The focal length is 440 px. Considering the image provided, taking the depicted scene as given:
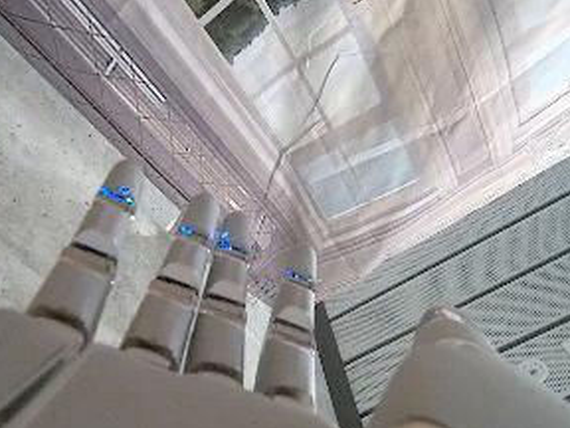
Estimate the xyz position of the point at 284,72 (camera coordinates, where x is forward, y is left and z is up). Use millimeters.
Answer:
(680, 4, 189)

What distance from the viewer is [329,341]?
163.3 cm

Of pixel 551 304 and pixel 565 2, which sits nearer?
pixel 565 2

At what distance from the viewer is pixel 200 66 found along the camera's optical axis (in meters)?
0.654

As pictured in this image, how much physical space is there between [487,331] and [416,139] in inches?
36.53

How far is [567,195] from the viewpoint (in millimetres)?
1563

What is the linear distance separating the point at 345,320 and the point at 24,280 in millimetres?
1310

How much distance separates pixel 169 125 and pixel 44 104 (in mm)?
237

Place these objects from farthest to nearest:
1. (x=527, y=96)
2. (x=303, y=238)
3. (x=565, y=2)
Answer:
(x=303, y=238) > (x=527, y=96) > (x=565, y=2)

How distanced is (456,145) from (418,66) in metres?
0.135

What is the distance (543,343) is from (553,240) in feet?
1.136

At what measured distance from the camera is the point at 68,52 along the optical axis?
0.586 meters

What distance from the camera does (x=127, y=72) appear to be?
0.623 metres

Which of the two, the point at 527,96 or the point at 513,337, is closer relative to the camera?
the point at 527,96

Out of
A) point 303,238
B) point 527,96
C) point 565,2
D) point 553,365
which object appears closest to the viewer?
point 565,2

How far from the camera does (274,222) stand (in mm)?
847

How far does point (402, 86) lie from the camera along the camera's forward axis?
67.7cm

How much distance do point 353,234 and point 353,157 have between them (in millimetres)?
146

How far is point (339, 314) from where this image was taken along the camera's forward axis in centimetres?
168.8

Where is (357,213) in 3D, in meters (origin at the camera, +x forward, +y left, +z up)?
(0.798, -0.127, -0.002)

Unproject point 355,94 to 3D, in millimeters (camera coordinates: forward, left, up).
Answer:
(692, -103, 162)

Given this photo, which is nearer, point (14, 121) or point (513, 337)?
point (14, 121)

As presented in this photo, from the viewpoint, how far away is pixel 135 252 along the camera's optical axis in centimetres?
77.2
